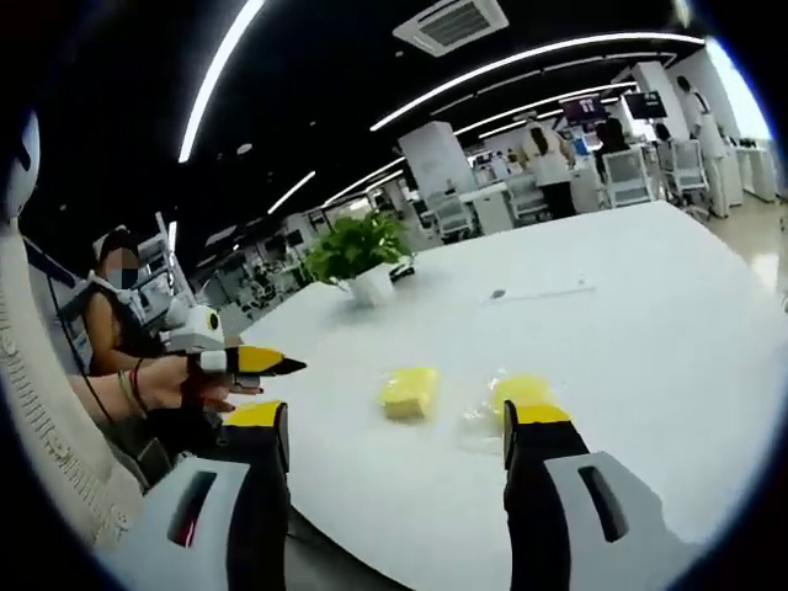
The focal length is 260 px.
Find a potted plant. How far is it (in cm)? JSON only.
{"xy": [351, 255], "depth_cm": 78.2}
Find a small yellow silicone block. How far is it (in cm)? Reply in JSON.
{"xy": [406, 397], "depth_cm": 36.2}
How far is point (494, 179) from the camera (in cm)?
514.9
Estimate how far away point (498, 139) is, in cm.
519.8
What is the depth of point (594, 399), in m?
0.237
